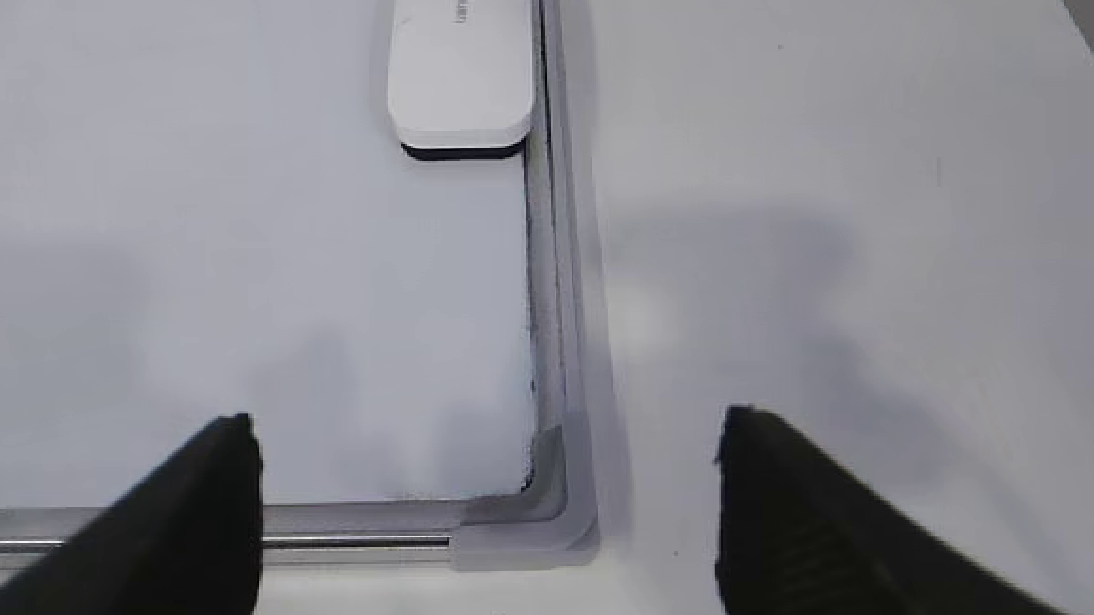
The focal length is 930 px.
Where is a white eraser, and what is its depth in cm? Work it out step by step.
Position in the image: (462, 89)
Edge pixels: (390, 47), (532, 47)
Size in pixels = 532 − 390 = 142 px
Real size ≈ 6.0 cm
Depth = focal length × real size / size in pixels = 930 × 6.0 / 142 = 39.3 cm
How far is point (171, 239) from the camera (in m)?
0.375
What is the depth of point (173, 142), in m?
0.407
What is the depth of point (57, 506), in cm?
30.9
